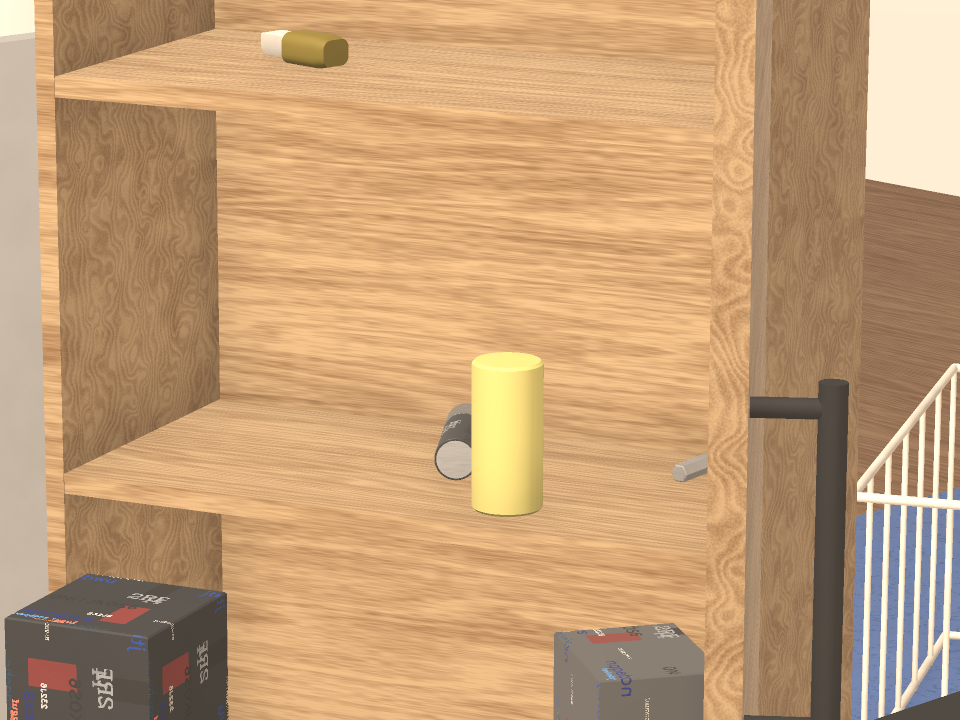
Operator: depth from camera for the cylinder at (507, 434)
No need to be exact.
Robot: 1.8m.
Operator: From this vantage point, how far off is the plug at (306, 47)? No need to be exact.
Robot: 1.9m.
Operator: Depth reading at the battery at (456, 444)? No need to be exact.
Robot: 1.9m.
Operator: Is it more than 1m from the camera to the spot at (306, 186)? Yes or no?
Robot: Yes.
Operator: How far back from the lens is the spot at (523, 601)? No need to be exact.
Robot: 2.0m.
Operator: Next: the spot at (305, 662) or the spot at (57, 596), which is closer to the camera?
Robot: The spot at (57, 596).
